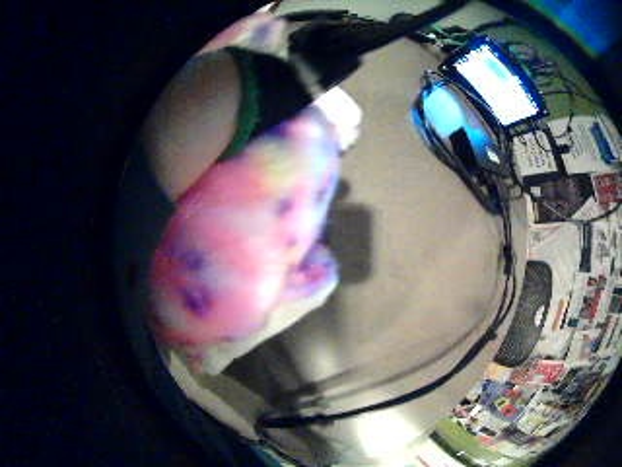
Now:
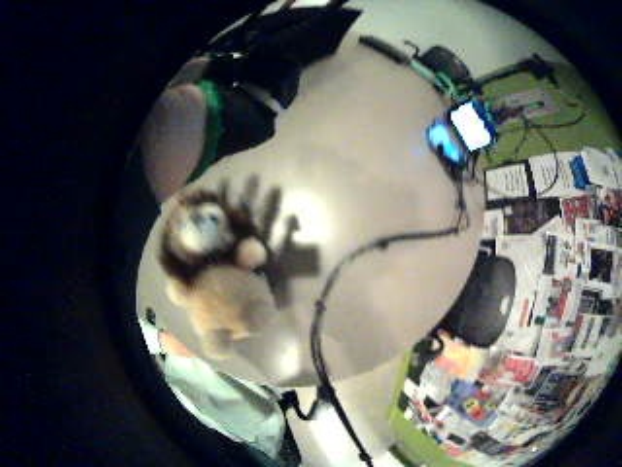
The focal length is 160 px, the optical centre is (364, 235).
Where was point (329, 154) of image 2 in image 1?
out of view
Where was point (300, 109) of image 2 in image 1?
out of view
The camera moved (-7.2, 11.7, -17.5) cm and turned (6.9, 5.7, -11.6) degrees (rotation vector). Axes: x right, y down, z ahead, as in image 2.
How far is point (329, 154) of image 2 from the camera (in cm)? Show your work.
Match in image 1: out of view, so can't triangulate
Estimated depth ≈ 17.7 cm
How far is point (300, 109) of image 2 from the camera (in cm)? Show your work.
Match in image 1: out of view, so can't triangulate
Estimated depth ≈ 16.0 cm
